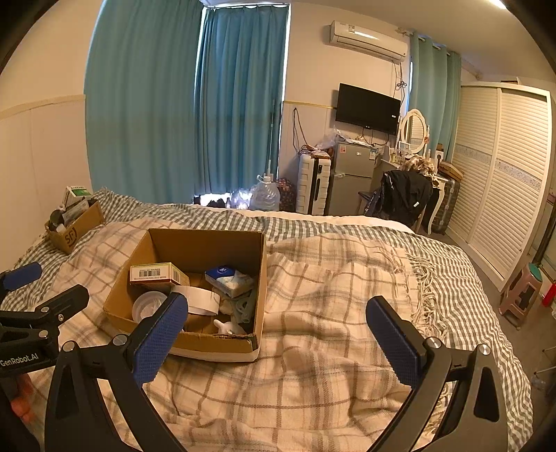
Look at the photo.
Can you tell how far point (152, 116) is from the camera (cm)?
120 centimeters.
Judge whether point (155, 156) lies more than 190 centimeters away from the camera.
No.
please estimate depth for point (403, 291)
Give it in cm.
36 centimeters.
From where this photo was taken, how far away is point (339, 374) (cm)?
22 centimeters.
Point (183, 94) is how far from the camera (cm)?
157 centimeters.
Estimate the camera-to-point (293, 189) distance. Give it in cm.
214 centimeters.
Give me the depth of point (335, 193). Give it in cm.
200 centimeters.
